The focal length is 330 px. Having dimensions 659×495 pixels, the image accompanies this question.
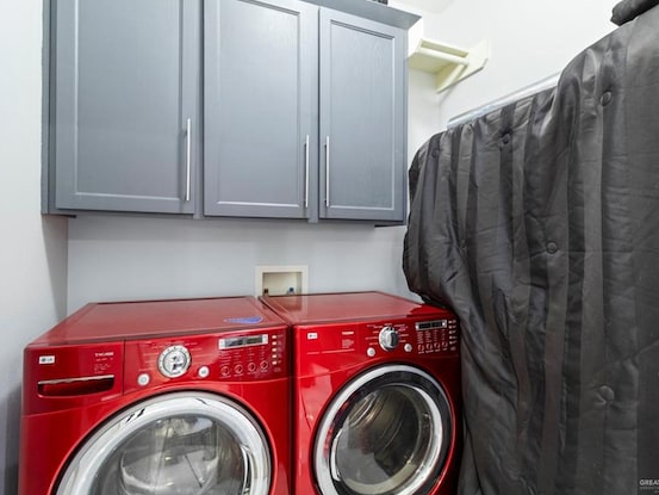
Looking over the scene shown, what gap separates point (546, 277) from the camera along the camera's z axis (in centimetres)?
93

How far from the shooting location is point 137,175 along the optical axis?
46.7 inches

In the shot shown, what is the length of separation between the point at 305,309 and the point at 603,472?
957 millimetres

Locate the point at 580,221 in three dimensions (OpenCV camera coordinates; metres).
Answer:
(0.64, -0.07, 0.84)

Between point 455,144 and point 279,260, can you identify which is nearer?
point 455,144

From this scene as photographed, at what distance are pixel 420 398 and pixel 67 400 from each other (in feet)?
3.44

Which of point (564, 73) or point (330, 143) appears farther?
point (330, 143)

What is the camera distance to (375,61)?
1510 mm

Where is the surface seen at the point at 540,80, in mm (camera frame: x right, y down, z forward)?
(945, -749, 1464)

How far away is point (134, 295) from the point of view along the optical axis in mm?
1479

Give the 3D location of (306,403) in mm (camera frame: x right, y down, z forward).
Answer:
(-69, 472, 991)

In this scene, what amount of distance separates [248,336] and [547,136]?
40.4 inches

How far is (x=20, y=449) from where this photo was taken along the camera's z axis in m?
0.78

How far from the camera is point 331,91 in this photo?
1432 mm

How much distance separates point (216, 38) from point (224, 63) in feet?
0.31

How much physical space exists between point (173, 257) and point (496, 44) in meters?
1.96

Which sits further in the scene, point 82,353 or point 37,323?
point 37,323

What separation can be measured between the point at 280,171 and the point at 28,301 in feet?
3.13

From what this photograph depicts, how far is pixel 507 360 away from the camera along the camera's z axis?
1.05 metres

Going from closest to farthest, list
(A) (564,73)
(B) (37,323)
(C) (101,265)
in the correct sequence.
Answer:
(A) (564,73) → (B) (37,323) → (C) (101,265)

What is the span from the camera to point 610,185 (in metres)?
0.78

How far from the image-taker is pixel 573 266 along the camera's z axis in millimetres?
859

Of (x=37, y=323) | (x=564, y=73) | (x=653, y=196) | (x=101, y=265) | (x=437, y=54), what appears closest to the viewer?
(x=653, y=196)
